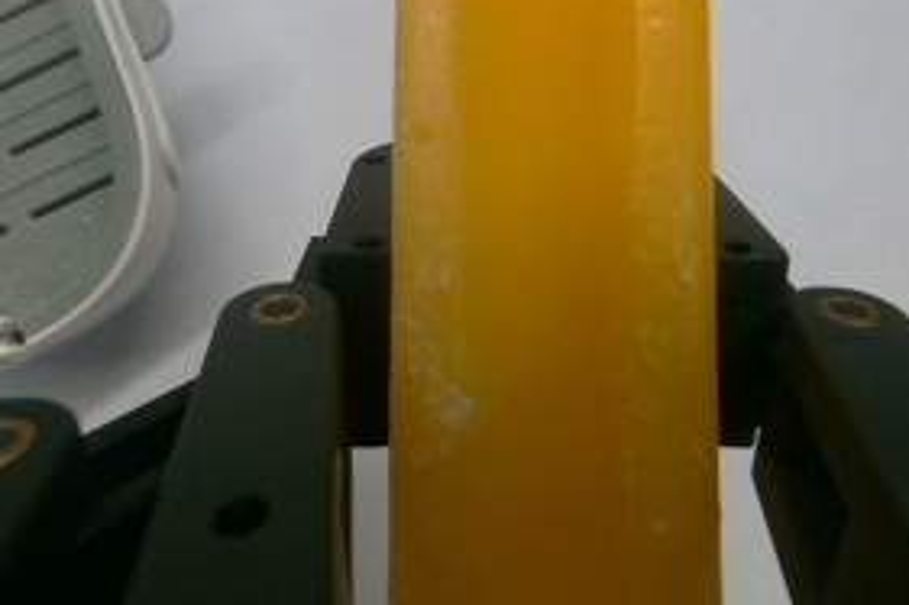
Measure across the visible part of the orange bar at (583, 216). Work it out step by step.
True span ≈ 3.4 cm
Edges: (393, 216), (713, 216)
Span in pixels = 713 − 393 = 320 px
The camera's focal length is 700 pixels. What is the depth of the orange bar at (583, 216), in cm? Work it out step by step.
Distance = focal length × true span / span in pixels = 700 × 3.4 / 320 = 7.4 cm
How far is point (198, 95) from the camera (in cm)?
20.9
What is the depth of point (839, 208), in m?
0.233
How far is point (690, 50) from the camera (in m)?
0.074
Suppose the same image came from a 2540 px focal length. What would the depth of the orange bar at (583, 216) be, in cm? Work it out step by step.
Distance = focal length × true span / span in pixels = 2540 × 3.4 / 320 = 27.0 cm
